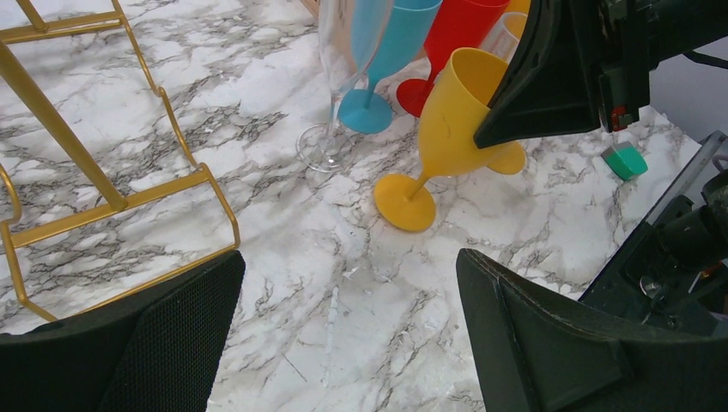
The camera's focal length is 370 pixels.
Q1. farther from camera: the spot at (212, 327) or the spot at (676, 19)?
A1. The spot at (676, 19).

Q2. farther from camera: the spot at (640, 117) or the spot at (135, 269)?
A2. The spot at (640, 117).

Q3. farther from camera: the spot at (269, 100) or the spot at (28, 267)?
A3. The spot at (269, 100).

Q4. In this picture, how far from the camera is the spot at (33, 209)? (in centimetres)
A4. 33.0 cm.

